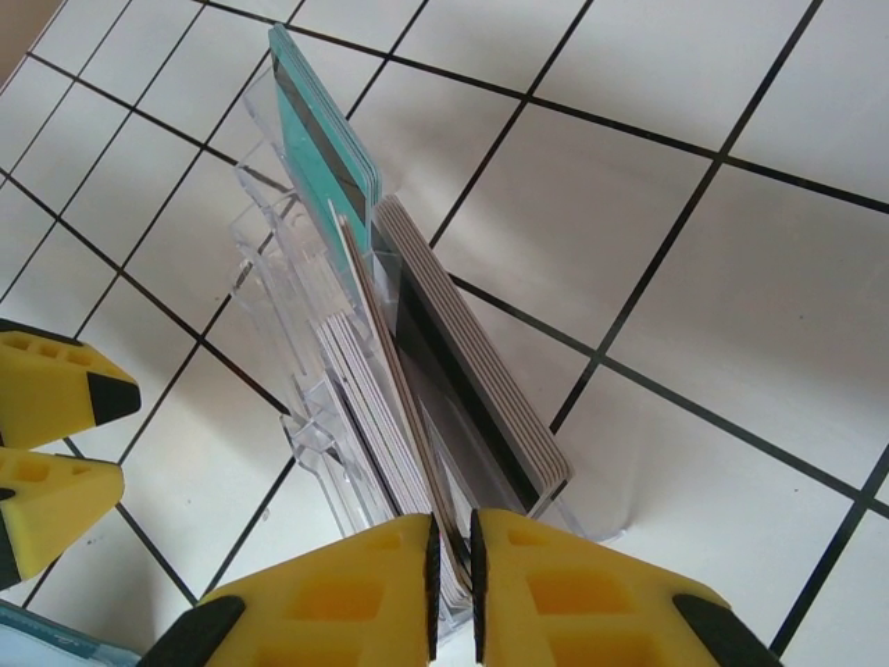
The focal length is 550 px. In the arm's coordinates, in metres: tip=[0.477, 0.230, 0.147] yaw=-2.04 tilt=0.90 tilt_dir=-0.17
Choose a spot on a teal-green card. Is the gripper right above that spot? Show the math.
Teal-green card: pixel (327, 125)
Going straight down, the gripper lands at: (577, 549)
Gap right in the picture ≈ -0.045 m
Gap up in the picture ≈ 0.120 m
Picture right, in the arm's axes = (cos(yaw), sin(yaw)) = (cos(-2.04), sin(-2.04)) = (-0.452, -0.892)
Picture up, in the arm's axes = (-sin(yaw), cos(yaw)) = (0.892, -0.452)
Move = gap right * picture right + gap up * picture up = -0.045 * (-0.452, -0.892) + 0.120 * (0.892, -0.452) = (0.127, -0.014) m
Goal = tip + move = (0.477, 0.230) + (0.127, -0.014) = (0.604, 0.216) m
Length of the move = sqrt(0.127^2 + (-0.014)^2) = 0.128 m
Lined up (within 0.02 m)? 0.128 >= 0.02, so no
